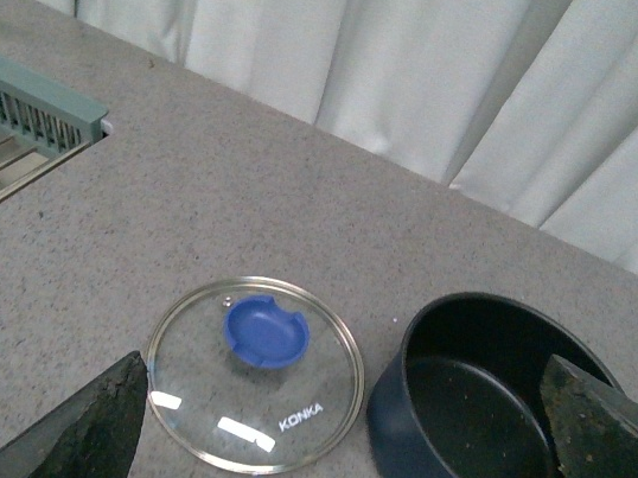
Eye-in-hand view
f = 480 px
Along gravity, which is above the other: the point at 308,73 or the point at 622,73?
The point at 622,73.
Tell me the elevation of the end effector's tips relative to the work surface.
24 centimetres.
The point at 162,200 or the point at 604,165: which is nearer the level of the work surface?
The point at 162,200.
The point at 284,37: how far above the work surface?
9 centimetres.
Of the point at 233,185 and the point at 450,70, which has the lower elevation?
The point at 233,185.
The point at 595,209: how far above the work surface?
6 centimetres.
